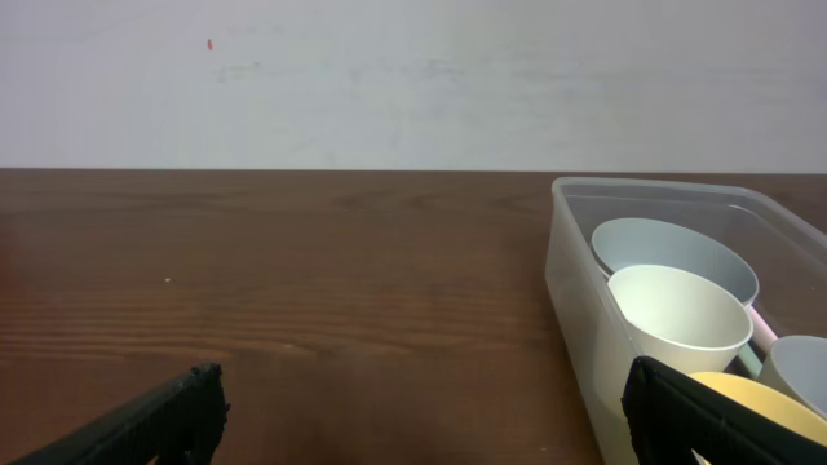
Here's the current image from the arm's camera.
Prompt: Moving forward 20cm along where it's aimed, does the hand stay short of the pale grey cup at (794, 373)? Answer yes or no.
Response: no

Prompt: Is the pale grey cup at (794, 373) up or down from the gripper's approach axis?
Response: You'd move down.

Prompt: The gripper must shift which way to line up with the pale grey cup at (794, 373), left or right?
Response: Looks like right.

